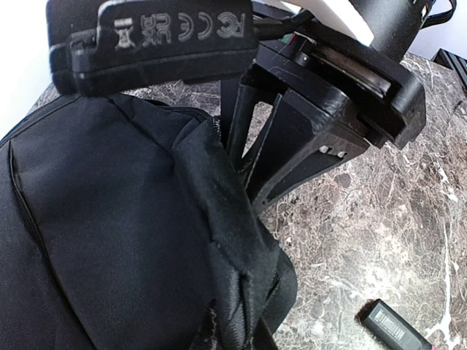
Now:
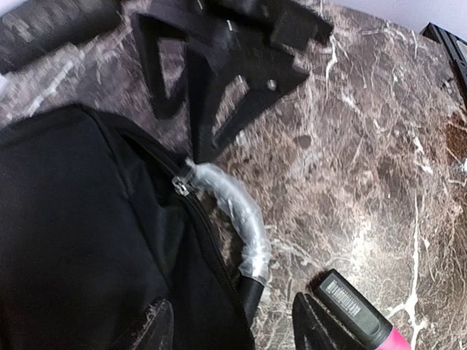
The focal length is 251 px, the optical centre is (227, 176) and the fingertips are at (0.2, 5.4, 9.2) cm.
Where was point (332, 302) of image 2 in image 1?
[380, 330]
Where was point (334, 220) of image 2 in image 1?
[376, 253]
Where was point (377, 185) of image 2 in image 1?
[411, 217]
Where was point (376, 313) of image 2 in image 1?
[417, 335]
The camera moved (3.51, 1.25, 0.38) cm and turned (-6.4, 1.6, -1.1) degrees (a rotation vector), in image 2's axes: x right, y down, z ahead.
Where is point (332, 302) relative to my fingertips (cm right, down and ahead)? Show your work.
In image 1: (380, 330)
Lens distortion: too large to triangulate
Depth by eye ~ 15.3 cm
Right of the camera ~ 7.5 cm
Down from the camera ~ 9.1 cm
From the fingertips = (right, down, depth) - fingertips = (7.5, 9.1, 15.3) - (0.2, 5.4, 9.2) = (7.3, 3.7, 6.1) cm
Is that point where the fingertips would close? no
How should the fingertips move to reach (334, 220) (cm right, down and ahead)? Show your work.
In image 1: (376, 253)
Lens distortion: too large to triangulate
Depth by eye ~ 18.7 cm
Right of the camera ~ 8.6 cm
Down from the camera ~ 3.6 cm
From the fingertips = (right, down, depth) - fingertips = (8.6, 3.6, 18.7) - (0.2, 5.4, 9.2) = (8.4, -1.8, 9.5) cm
Is that point where the fingertips would close? no
